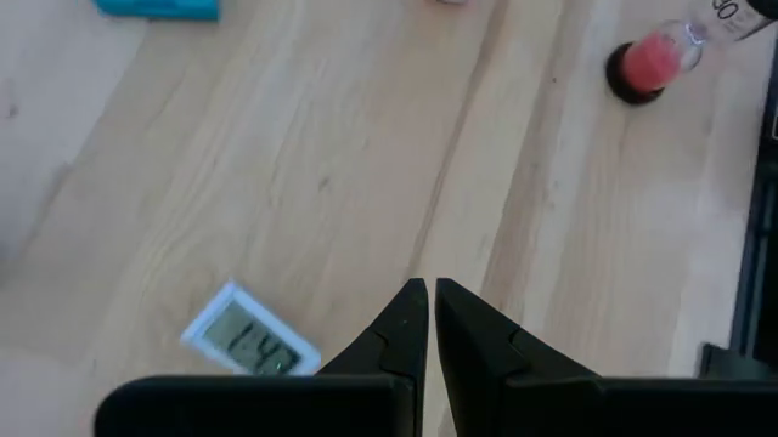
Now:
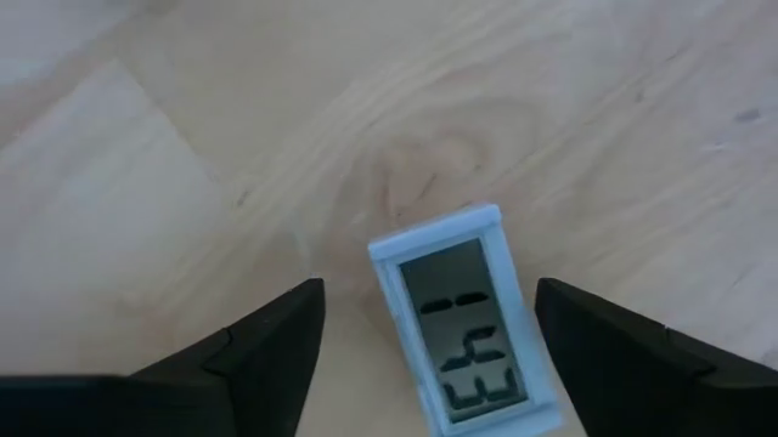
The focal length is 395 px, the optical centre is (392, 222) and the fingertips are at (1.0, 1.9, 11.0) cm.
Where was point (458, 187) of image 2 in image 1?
[206, 292]
